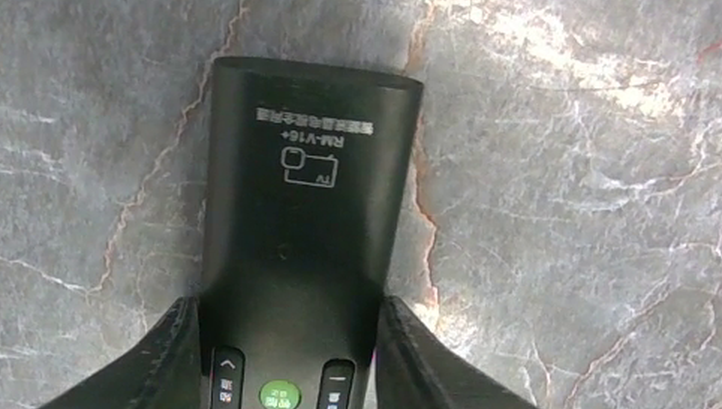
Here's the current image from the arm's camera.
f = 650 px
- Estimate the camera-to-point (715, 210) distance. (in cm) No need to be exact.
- 15 centimetres
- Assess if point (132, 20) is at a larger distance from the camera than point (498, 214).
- no
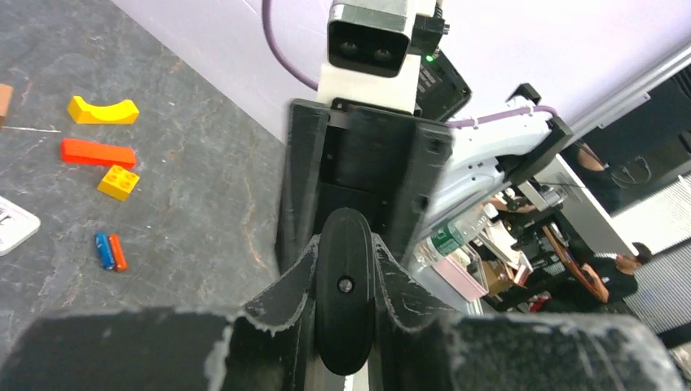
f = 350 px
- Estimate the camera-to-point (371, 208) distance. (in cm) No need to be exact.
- 23 centimetres
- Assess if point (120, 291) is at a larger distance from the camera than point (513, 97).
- no
